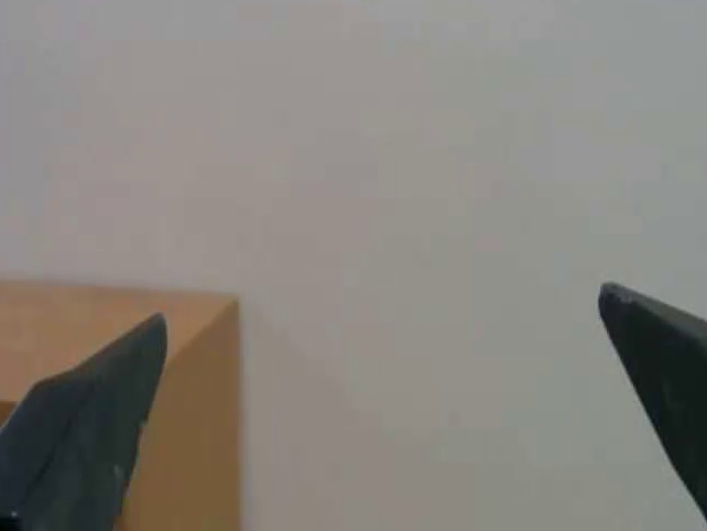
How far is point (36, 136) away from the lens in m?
0.715

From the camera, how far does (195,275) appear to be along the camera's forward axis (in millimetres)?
725

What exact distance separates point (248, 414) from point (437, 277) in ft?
0.974

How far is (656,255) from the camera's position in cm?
67.8

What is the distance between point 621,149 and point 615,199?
0.154 feet

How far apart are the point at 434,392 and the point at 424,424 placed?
3.7 cm

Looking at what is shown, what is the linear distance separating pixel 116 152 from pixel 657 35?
0.691 metres

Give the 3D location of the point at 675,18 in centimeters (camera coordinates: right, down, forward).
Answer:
(38.3, -22.1, 63.8)

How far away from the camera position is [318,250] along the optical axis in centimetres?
70.8

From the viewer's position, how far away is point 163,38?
2.247 feet

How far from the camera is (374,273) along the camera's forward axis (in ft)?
2.320

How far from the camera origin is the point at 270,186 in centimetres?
70.1

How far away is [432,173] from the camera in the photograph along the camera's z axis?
684 millimetres

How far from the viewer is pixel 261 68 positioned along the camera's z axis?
68.1 cm

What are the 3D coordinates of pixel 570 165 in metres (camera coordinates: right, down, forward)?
(0.270, -0.093, 0.670)

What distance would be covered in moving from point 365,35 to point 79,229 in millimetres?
433

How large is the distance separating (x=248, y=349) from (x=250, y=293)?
0.059m

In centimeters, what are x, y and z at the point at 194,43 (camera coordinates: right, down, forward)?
(-20.4, -21.4, 68.3)
